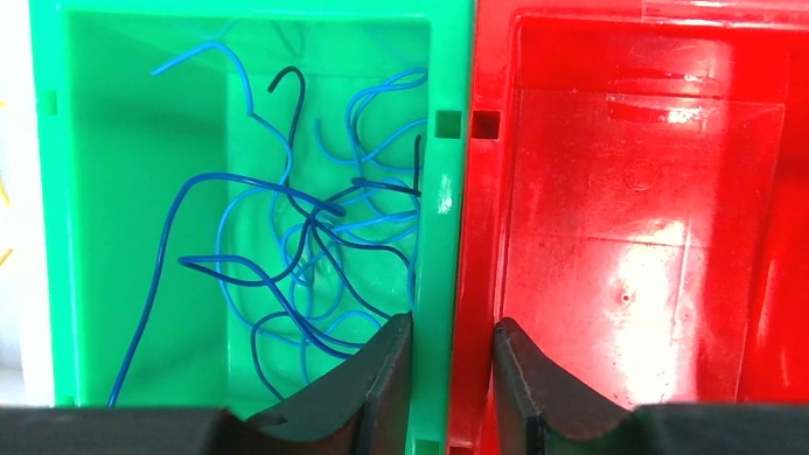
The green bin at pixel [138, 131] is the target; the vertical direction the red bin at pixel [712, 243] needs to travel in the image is up.
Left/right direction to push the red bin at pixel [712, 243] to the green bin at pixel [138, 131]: left.
